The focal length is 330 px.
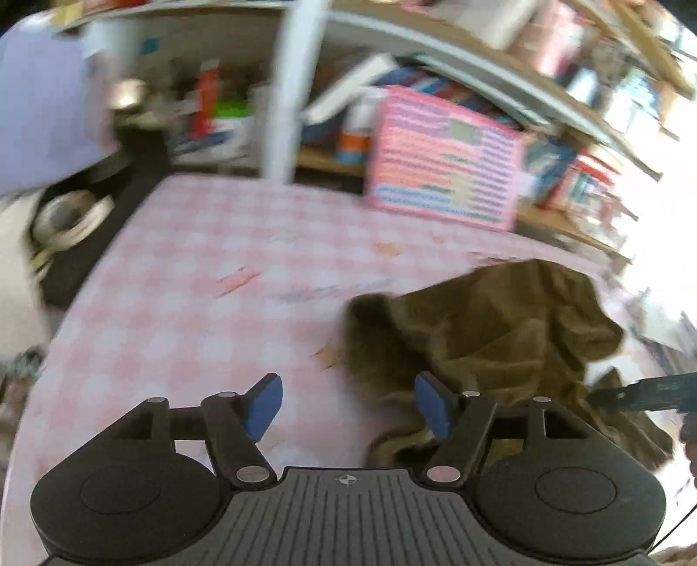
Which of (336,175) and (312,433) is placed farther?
(336,175)

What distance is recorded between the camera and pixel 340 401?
0.25 m

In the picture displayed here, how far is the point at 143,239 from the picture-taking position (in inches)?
13.03

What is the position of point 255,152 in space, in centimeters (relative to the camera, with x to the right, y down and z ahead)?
(-17.2, -27.3, 53.5)

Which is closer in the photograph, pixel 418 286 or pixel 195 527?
pixel 195 527

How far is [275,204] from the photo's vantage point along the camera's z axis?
0.45 meters

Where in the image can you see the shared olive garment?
(488, 331)

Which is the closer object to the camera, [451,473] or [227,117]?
[451,473]

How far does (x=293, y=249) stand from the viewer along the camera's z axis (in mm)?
381

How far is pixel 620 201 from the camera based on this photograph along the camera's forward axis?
2.034 feet

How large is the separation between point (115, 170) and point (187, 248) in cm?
17.9

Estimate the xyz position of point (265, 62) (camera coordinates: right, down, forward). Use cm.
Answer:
(-17.7, -50.6, 53.7)

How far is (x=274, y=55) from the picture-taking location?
537 millimetres

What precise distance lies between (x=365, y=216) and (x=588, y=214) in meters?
0.62

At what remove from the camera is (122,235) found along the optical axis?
32.6 cm

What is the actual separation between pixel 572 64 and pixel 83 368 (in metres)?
0.85

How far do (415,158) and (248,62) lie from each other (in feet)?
1.47

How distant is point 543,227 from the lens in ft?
2.07
